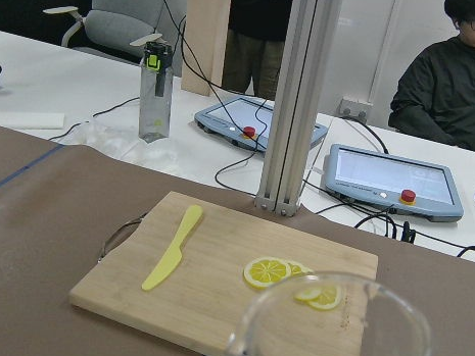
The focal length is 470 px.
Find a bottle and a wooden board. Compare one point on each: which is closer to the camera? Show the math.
Bottle: pixel (156, 83), depth ≈ 102.2 cm
Wooden board: pixel (193, 310), depth ≈ 53.4 cm
Depths: 53.4 < 102.2
Closer to the camera: wooden board
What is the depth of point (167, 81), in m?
1.04
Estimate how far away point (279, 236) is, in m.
0.68
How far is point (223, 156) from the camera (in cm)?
110.0
